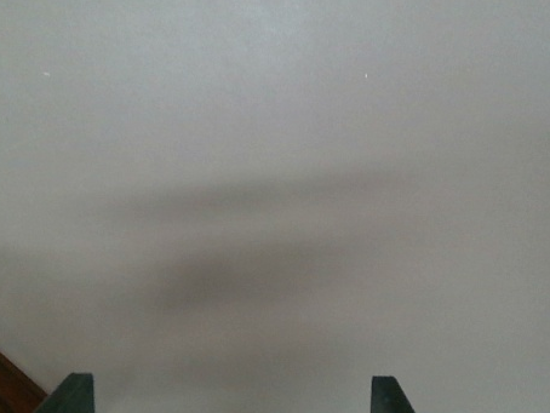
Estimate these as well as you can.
> Is the gap between the camera and the spot at (189,0) smaller than 30 inches?
a) No
b) Yes
b
> Give me the range from the camera to the spot at (447,310).
a) 23.0 inches
b) 46.2 inches
c) 32.6 inches
a
> From this vantage point, how far off is the spot at (125,356)?
a) 49.1 inches
b) 22.6 inches
c) 106.7 inches
d) 231.5 inches
b
